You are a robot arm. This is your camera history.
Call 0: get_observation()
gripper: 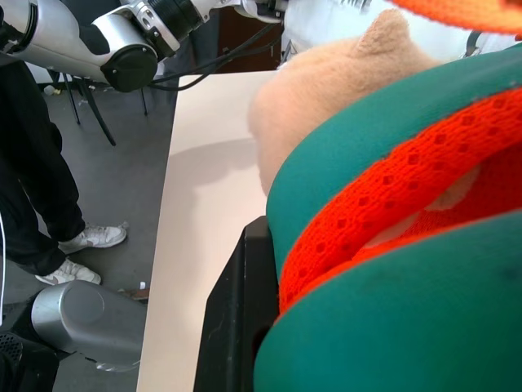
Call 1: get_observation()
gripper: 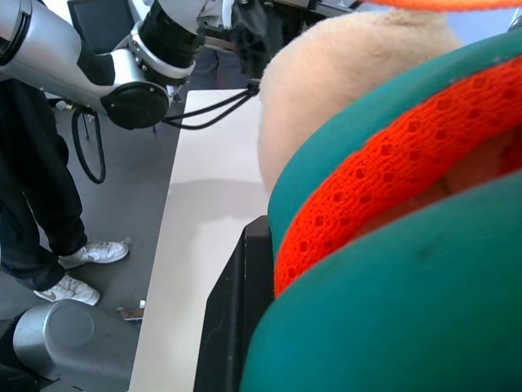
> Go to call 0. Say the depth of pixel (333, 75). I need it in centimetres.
10.1
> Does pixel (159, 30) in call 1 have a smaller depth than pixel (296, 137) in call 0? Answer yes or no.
No
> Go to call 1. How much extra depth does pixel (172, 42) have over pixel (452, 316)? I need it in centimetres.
24.9
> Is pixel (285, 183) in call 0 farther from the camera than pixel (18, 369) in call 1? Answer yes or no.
No
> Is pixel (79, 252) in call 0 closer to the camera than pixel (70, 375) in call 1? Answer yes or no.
No
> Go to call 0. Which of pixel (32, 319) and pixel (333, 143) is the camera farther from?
pixel (32, 319)
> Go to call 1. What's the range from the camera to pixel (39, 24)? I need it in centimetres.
26.1
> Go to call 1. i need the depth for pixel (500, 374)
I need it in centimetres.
4.3
